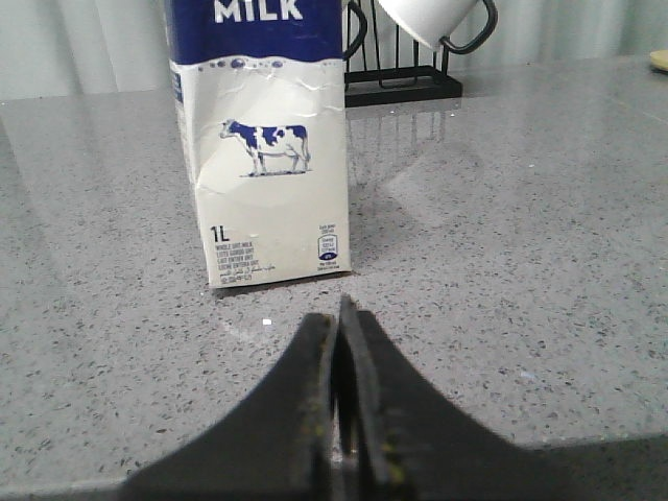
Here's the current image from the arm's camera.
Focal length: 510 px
[request] Tell me if the surface at (491,141) is farther away than the milk at (262,157). (Y/N)
[reply] Y.
[request] Hey, which is nearer the camera, the surface at (91,267) or the surface at (622,286)?
[reply] The surface at (622,286).
[request] how far between the milk at (262,157) and the surface at (91,267)
[reply] 13.6 centimeters.
[request] How far into the scene is the surface at (567,413), counting from the camera?
[reply] 18.5 centimeters.
[request] How far does the surface at (567,413) sit from the surface at (633,474)?
[reply] 2.6 centimeters.
[request] Depth reading at the surface at (277,34)?
[reply] 21.7 centimeters.
[request] How far away from the viewer does the surface at (21,80) sit?
[reply] 70.6 centimeters.
[request] At what distance from the camera does the surface at (633,474) appear?
[reply] 17.2 centimeters.
